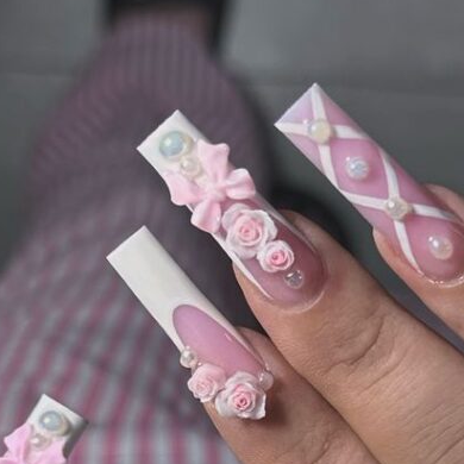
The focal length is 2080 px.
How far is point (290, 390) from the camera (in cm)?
28.7
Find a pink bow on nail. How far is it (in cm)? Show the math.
Position in the image: (209, 186)
Endpoints: (190, 220), (231, 150)
Size in the image = sqrt((231 - 190)^2 + (220 - 150)^2) = 81 px
Physical size: about 1.1 cm
Distance from the camera = focal length * physical size / size in the image = 2080 * 1.1 / 81 = 28.2 cm
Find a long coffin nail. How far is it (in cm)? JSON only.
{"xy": [380, 186], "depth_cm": 27.7}
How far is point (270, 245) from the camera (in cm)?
27.1
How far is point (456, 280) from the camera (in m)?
0.28
